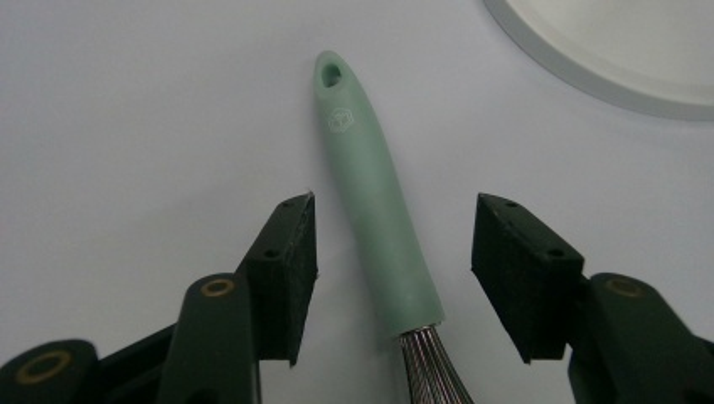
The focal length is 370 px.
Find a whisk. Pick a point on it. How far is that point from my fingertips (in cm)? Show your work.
Where the fingertips would meet: pixel (388, 226), depth ≈ 11.4 cm
Whisk: pixel (408, 302), depth ≈ 11.9 cm
Forward = object depth - fingertip depth = 11.9 - 11.4 = 0.5 cm
Right of the fingertips ≈ 0.7 cm
Down from the fingertips ≈ 2.5 cm
Distance = sqrt(forward^2 + right^2 + down^2) = sqrt(0.5^2 + 0.7^2 + 2.5^2) = 2.6 cm
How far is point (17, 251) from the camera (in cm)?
14.8
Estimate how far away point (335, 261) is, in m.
0.150
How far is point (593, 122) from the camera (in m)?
0.173
